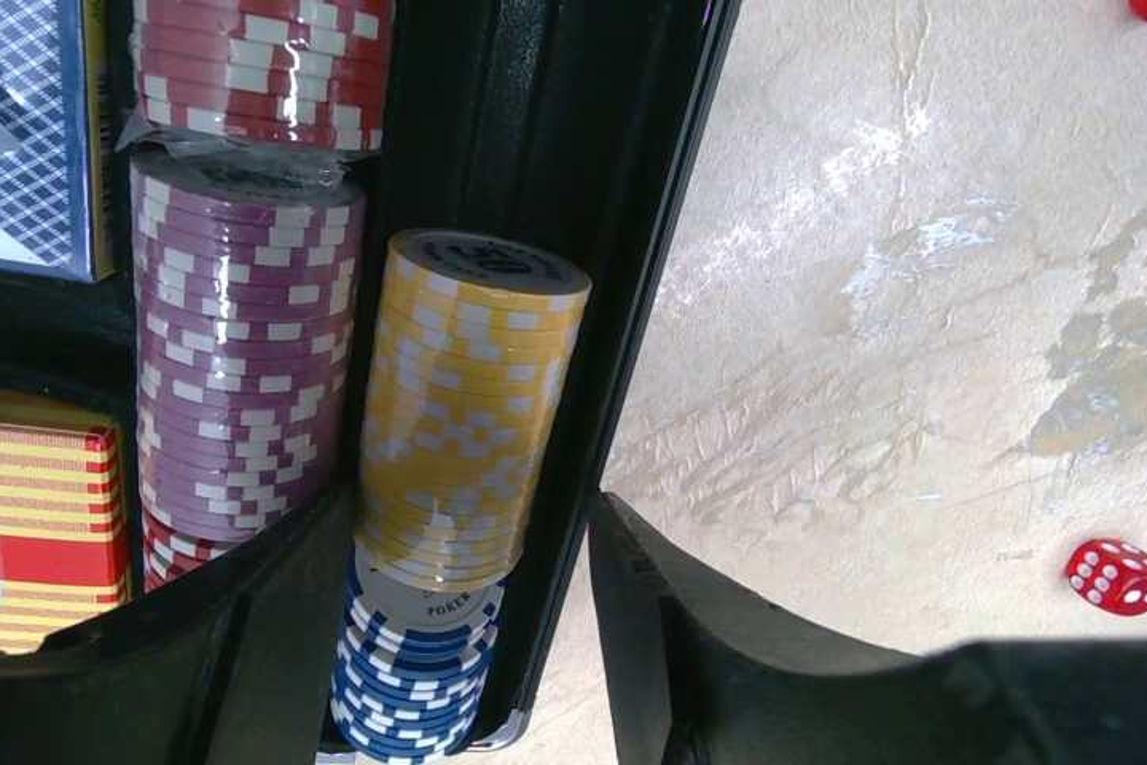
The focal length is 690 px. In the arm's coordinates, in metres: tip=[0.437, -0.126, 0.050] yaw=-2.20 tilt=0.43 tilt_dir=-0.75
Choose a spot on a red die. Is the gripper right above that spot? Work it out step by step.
Red die: pixel (1117, 574)
Going straight down, the gripper lands at: (469, 500)
Gap right in the image ≈ 0.201 m
Gap up in the image ≈ -0.054 m
Image right, in the arm's axes = (cos(yaw), sin(yaw)) = (cos(-2.20), sin(-2.20)) = (-0.589, -0.808)
Image up, in the arm's axes = (-sin(yaw), cos(yaw)) = (0.808, -0.589)
Move = gap right × image right + gap up × image up = 0.201 × (-0.589, -0.808) + (-0.054) × (0.808, -0.589) = (-0.162, -0.131) m
New position = tip + move = (0.437, -0.126) + (-0.162, -0.131) = (0.275, -0.257) m
Distance to move = √((-0.162)² + (-0.131)²) = 0.208 m
Lined up (within 0.02 m)? 0.208 ≥ 0.02, so no
